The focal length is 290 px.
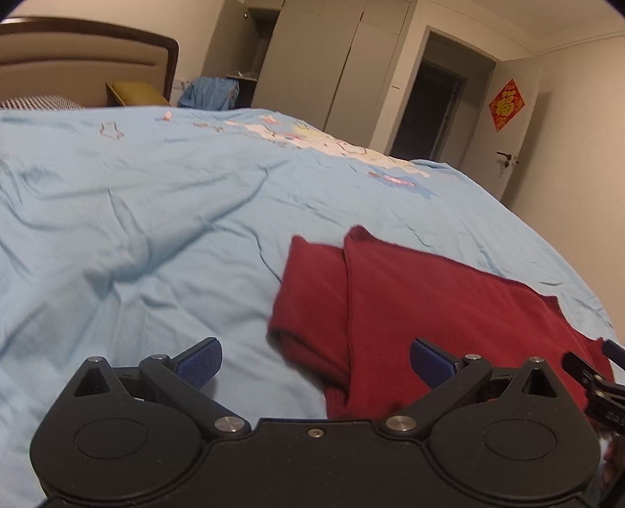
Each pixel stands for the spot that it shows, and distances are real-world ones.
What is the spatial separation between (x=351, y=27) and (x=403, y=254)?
120.94 inches

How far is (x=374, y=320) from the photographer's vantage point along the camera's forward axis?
0.240 metres

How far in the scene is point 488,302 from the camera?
323 millimetres

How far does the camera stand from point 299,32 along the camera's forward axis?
2303 millimetres

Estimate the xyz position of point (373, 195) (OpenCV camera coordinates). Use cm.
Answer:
(12.3, -16.2, 63.1)

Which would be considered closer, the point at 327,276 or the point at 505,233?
the point at 327,276

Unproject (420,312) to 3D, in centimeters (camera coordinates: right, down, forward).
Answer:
(9.7, 4.1, 26.4)

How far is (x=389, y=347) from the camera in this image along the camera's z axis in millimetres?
216

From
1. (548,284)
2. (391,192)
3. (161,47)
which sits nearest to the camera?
(548,284)

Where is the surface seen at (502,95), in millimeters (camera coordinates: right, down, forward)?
(1771, -1662, 2021)

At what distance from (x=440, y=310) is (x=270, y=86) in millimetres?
3136

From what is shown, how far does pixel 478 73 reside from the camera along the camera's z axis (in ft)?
9.837

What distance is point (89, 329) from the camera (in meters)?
0.139

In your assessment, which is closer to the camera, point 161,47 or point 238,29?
point 161,47

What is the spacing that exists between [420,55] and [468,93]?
1.512 meters

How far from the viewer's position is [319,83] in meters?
2.563

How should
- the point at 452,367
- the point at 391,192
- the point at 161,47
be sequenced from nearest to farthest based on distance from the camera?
1. the point at 452,367
2. the point at 391,192
3. the point at 161,47

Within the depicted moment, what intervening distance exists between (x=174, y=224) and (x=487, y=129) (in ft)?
9.828

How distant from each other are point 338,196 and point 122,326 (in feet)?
1.498

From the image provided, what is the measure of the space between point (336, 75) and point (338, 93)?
206 millimetres

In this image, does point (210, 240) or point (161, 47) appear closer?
point (210, 240)

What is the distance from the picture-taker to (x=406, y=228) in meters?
0.507

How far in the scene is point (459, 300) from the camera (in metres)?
0.311
